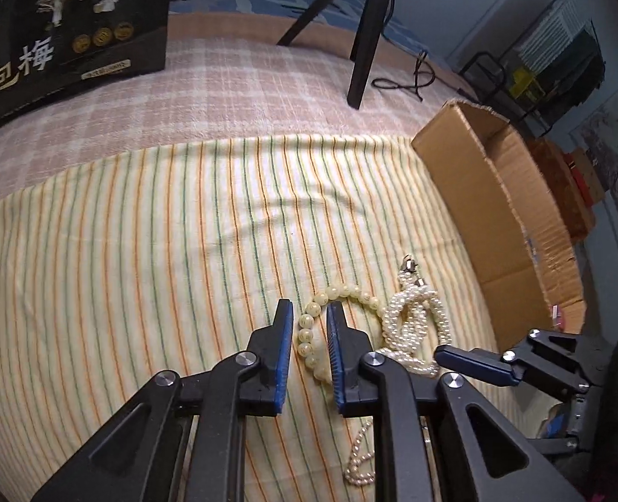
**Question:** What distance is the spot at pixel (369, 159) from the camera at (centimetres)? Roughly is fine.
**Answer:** 19 cm.

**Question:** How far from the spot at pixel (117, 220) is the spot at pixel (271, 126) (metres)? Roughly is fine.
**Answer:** 0.12 m.

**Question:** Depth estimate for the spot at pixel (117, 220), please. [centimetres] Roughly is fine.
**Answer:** 12 cm.

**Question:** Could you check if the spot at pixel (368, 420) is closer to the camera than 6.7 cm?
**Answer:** Nope.

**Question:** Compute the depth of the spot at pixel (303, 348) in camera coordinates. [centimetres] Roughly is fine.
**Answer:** 13 cm.

